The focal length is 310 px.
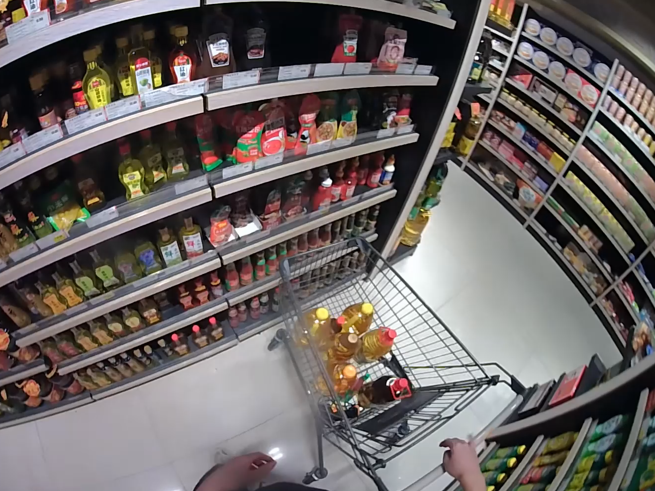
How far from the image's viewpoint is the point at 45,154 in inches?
15.70

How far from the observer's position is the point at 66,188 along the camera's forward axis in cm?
58.6

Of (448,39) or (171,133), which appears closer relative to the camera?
(171,133)

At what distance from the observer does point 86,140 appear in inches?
17.77

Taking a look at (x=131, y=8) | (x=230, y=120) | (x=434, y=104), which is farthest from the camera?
(x=434, y=104)

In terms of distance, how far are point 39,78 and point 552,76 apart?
3926 mm

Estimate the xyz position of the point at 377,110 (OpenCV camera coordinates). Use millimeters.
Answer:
(211, -541, 1132)

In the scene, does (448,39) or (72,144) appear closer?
(72,144)

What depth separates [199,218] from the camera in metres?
0.99

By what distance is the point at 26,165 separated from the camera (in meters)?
0.38

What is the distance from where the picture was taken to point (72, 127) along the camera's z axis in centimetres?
42.8

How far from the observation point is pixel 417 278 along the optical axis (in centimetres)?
247.4

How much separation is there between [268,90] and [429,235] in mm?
2223

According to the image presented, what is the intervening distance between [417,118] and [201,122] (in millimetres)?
902

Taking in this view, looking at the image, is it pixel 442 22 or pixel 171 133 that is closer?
pixel 171 133

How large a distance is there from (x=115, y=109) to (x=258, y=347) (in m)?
1.46

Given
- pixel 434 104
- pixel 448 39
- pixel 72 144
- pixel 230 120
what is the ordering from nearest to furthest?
1. pixel 72 144
2. pixel 230 120
3. pixel 448 39
4. pixel 434 104

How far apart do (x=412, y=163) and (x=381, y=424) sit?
1105 millimetres

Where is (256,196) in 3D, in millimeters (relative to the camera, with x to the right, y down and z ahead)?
(-260, -179, 1091)

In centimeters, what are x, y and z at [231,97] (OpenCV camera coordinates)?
(-21.4, -34.5, 62.0)

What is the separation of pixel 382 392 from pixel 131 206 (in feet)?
3.32

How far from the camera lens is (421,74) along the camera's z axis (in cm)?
97.1

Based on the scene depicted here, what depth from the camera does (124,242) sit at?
30.83 inches
